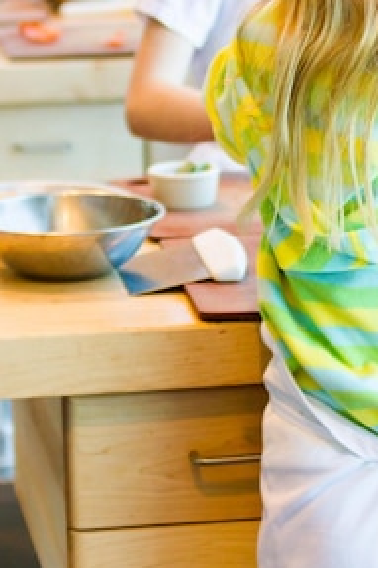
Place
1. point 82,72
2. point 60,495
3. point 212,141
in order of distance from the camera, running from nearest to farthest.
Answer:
point 60,495, point 212,141, point 82,72

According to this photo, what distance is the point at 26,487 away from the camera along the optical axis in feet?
7.91

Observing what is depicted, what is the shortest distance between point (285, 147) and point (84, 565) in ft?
1.67

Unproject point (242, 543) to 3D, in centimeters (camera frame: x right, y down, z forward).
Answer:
(6, 27, 202)

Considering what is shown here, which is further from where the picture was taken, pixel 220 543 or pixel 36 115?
pixel 36 115

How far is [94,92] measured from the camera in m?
3.14

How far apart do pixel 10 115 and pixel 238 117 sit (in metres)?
1.35

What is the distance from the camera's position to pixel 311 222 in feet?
5.76

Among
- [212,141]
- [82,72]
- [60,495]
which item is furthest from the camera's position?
[82,72]

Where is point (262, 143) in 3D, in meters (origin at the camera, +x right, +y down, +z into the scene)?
(0.07, -0.14, 1.85)

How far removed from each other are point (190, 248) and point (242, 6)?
59cm

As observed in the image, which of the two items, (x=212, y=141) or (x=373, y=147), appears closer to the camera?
(x=373, y=147)

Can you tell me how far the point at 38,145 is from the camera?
3.18 metres

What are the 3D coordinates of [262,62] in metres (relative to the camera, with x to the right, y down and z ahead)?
(0.07, -0.22, 1.84)

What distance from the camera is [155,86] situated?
2.61 meters

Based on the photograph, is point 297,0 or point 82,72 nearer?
point 297,0

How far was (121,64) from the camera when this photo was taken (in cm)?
314

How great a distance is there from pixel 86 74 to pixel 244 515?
128cm

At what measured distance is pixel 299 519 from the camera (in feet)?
5.98

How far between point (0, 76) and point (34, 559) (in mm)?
932

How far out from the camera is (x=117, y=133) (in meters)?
3.21

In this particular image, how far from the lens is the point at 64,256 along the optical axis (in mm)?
2017

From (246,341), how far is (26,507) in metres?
0.61
